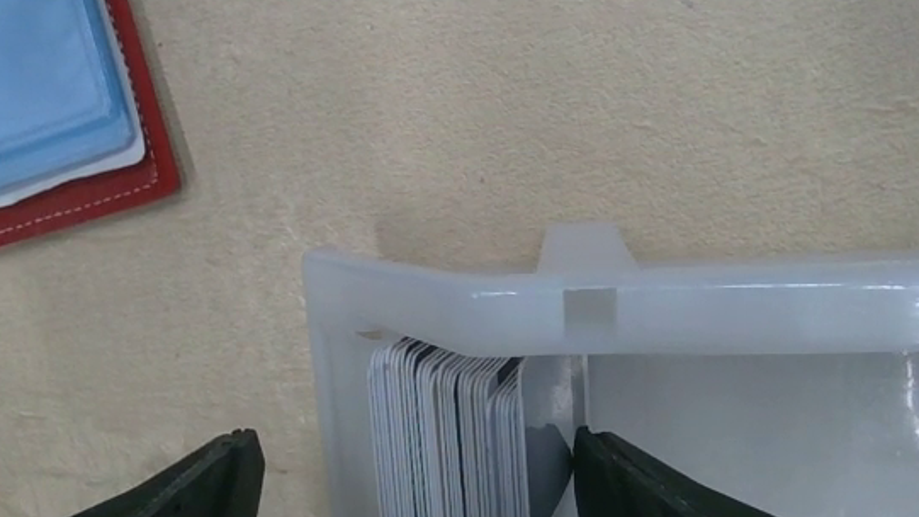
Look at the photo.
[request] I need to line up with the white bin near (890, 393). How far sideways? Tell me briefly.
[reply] 10.7 cm right, more or less.
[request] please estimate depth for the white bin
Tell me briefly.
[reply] About 16.5 cm from the camera.
